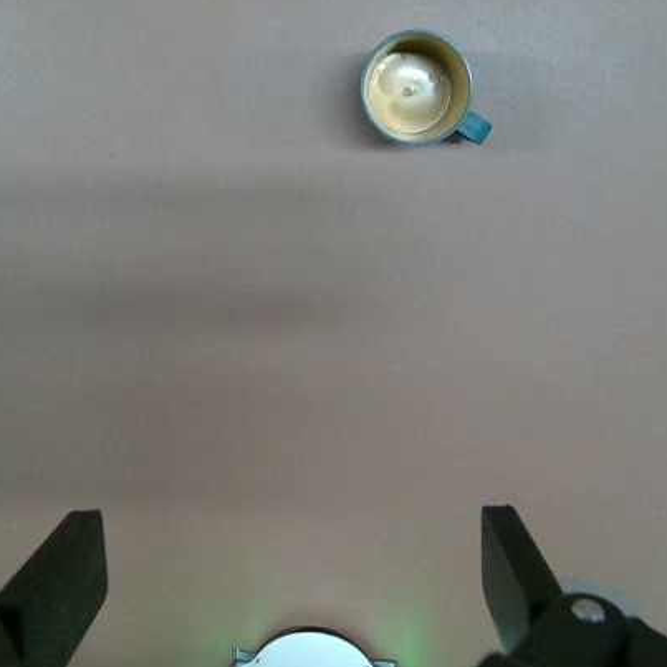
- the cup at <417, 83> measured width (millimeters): 92
